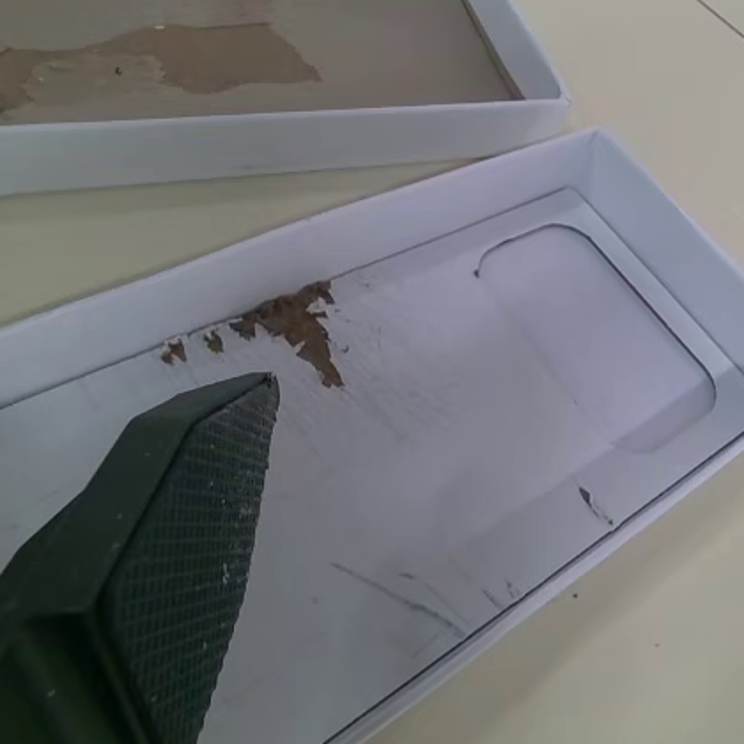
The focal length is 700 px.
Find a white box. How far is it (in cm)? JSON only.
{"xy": [550, 349], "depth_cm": 18.6}
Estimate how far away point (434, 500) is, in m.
0.152
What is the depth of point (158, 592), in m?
0.064
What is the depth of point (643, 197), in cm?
20.4
